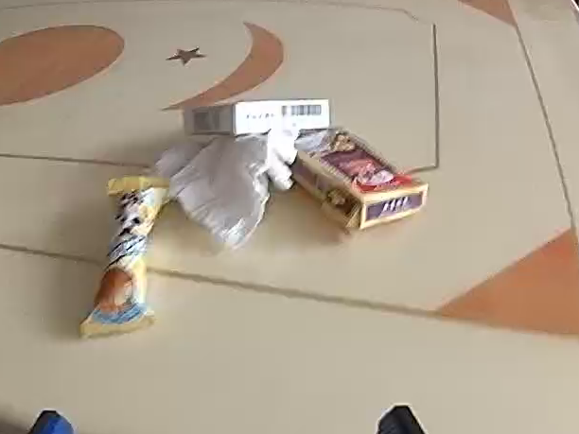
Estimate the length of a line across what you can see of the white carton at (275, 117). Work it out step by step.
True span ≈ 10.2 cm
Edge pixels: (184, 120), (330, 116)
Apparent span = √((330 − 184)² + (120 − 116)²) = 146 px
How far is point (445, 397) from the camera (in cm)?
27.3
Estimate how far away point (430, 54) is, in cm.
52.6
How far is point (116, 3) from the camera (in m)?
0.687
